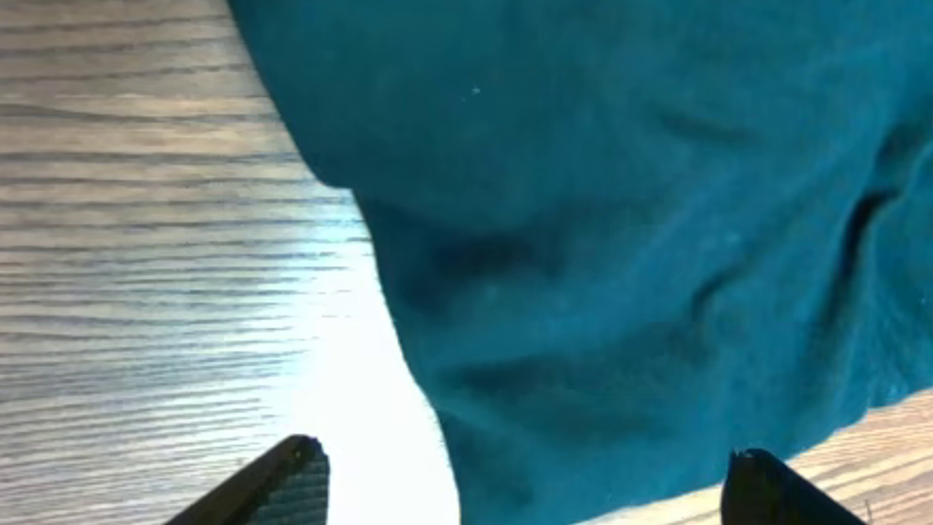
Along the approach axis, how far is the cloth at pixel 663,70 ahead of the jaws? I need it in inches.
3.4
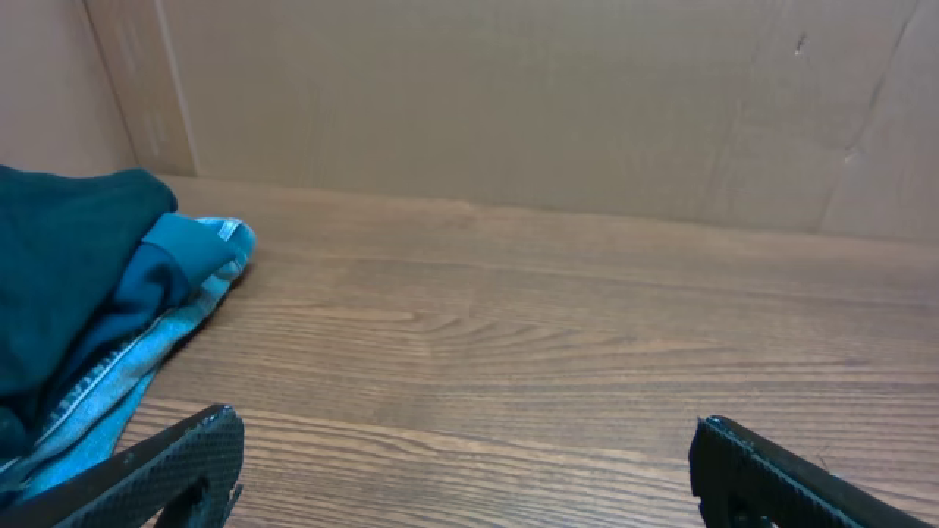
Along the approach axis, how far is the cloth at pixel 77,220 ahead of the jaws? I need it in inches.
7.7
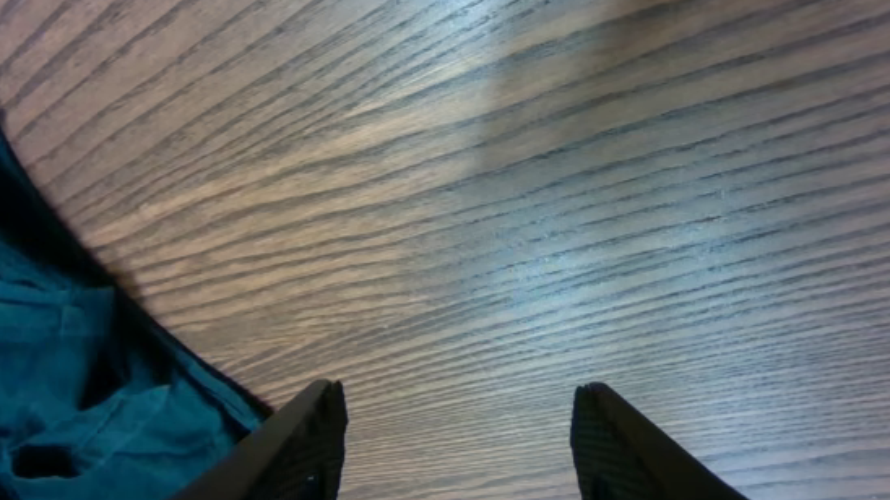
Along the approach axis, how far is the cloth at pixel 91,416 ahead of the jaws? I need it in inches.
4.5
